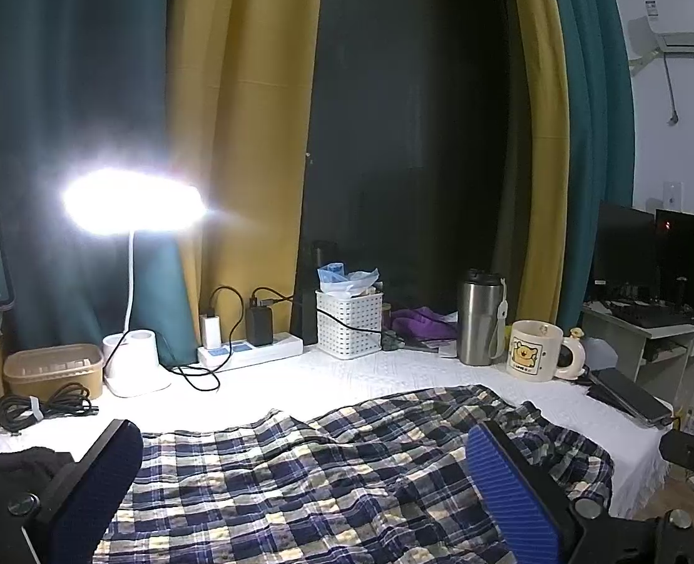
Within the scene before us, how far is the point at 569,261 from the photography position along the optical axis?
0.98m

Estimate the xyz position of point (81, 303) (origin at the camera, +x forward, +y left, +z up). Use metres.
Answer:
(0.509, 0.422, -0.028)

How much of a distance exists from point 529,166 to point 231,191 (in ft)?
2.51

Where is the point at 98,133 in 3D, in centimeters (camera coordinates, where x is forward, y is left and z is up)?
(44.1, 34.8, 22.4)

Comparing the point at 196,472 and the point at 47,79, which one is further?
the point at 47,79

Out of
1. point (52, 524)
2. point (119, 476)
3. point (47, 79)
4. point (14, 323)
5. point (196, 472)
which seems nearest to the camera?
point (52, 524)

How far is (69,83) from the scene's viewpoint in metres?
0.41

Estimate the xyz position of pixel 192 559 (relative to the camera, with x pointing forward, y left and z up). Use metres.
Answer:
(0.209, 0.108, -0.201)

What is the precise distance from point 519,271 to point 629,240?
83.9 cm

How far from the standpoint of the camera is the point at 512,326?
2.087 ft

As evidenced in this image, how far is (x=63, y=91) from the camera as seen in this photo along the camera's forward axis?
1.357 ft

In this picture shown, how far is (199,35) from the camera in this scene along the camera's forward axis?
1.504 feet

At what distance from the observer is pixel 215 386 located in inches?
22.02

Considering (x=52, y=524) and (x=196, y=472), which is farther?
(x=196, y=472)

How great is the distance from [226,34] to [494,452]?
696 millimetres

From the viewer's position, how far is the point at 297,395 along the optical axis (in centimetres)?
55.0

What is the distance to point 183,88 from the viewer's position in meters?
0.47

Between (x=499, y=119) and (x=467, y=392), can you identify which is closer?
(x=467, y=392)

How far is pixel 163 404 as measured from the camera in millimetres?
481

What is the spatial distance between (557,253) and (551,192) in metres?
0.15

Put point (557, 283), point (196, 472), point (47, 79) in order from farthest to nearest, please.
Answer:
point (557, 283) → point (47, 79) → point (196, 472)

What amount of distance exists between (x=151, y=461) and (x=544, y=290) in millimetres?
934

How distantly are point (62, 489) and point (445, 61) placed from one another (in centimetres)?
112.6
